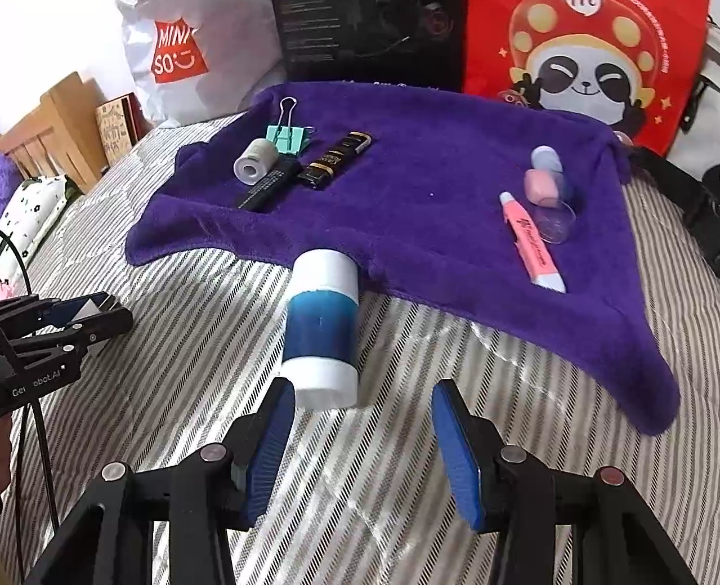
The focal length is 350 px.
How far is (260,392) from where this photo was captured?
0.172m

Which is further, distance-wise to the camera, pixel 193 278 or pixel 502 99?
pixel 502 99

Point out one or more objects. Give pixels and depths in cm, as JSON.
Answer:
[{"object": "mint binder clip", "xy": [288, 133], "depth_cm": 28.1}, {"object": "purple towel", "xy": [412, 209], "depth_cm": 23.1}, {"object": "pink pen", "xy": [533, 249], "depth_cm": 18.7}, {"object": "white tape roll", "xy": [254, 161], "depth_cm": 25.1}]

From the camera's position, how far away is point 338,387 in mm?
141

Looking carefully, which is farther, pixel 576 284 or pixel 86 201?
pixel 86 201

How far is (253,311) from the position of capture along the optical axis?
0.203 m

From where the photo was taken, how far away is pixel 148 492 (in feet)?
0.198

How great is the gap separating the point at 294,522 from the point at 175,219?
8.13 inches

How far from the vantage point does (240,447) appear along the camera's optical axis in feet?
0.253

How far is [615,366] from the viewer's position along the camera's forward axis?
5.38 inches

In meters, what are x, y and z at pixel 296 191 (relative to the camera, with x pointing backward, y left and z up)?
(-0.257, 0.049, 0.078)

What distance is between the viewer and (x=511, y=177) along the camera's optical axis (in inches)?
9.56

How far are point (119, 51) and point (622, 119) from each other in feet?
2.982

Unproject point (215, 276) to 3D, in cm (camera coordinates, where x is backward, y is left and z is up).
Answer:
(-22.4, 9.9, 1.1)

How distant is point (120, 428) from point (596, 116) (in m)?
0.455

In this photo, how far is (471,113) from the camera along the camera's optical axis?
0.271 m

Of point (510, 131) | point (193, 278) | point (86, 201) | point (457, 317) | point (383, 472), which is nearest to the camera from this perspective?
point (383, 472)

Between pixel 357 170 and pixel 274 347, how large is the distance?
156 mm
